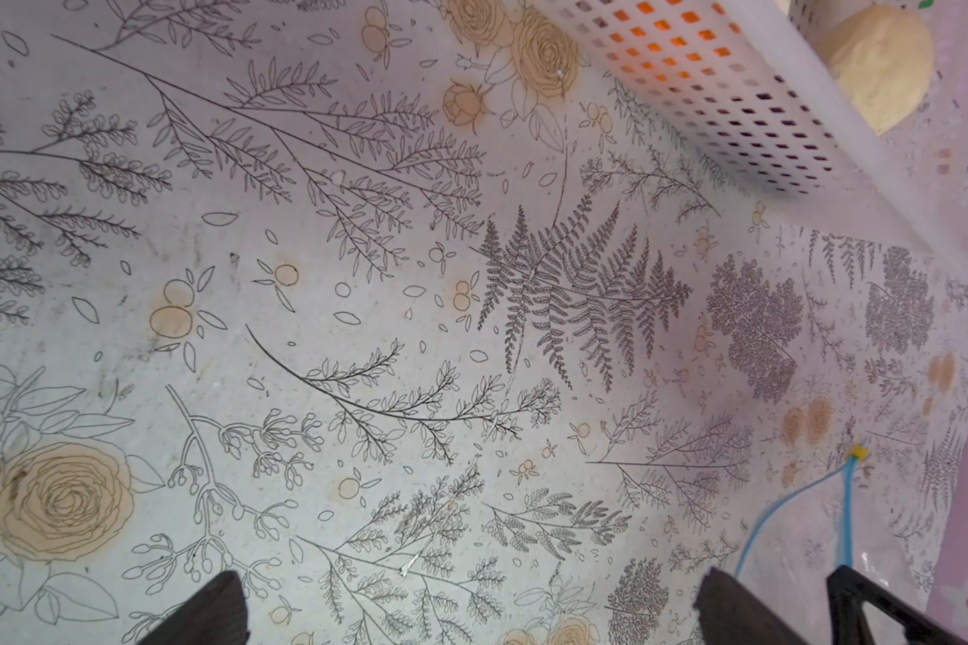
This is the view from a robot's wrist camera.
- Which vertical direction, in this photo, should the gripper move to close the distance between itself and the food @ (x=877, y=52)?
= up
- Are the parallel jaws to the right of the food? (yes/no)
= no
